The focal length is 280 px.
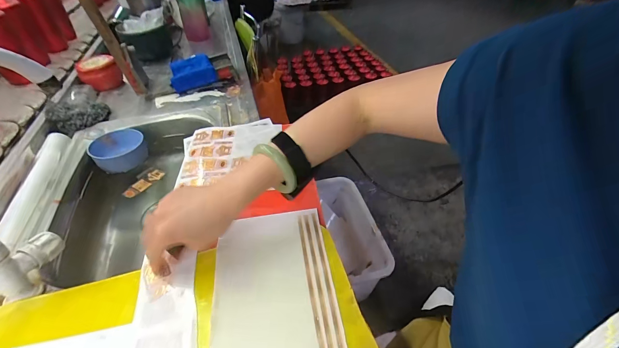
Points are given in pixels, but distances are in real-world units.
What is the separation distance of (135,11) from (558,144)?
1471 millimetres

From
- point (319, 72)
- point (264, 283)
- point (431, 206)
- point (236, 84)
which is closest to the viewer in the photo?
point (264, 283)

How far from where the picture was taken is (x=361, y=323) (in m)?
0.34

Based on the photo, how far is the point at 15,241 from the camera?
1.462 ft

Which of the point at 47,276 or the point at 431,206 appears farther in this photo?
the point at 431,206

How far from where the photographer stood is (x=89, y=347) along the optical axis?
1.085 ft

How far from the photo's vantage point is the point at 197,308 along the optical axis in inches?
14.16

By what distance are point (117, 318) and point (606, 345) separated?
45.0 cm

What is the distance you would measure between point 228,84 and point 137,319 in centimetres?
65.8

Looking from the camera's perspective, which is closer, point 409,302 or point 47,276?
point 47,276

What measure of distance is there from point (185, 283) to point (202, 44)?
3.295 feet

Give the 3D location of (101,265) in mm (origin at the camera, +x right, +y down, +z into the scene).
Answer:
(-397, 174, 542)

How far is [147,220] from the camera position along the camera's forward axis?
371 millimetres

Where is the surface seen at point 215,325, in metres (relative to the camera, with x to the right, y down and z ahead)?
(-0.115, 0.185, 0.346)

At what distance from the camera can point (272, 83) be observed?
98.9 centimetres

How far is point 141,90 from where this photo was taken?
759mm

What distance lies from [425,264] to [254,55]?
98.0 centimetres

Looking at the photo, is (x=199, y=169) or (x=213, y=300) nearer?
(x=213, y=300)

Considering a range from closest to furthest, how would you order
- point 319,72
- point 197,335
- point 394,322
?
point 197,335 < point 394,322 < point 319,72

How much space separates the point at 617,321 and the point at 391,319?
103.0 centimetres

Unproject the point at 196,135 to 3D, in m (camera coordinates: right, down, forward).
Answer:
(-0.254, -0.087, 0.634)

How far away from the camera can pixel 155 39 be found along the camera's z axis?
93.3cm

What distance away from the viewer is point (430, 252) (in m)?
1.14
